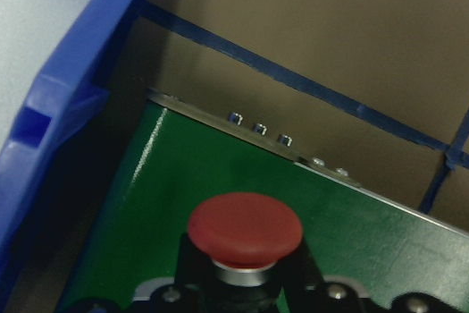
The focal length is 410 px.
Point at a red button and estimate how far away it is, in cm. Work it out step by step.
Location: (247, 230)
Endpoints: (188, 230), (301, 230)
Apparent size = 301 − 188 = 113 px
True size ≈ 4.0 cm
Depth = focal length × true size ÷ apparent size = 410 × 4.0 ÷ 113 = 14.5 cm
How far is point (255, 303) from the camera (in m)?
0.14
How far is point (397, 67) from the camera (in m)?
0.28
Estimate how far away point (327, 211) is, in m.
0.21
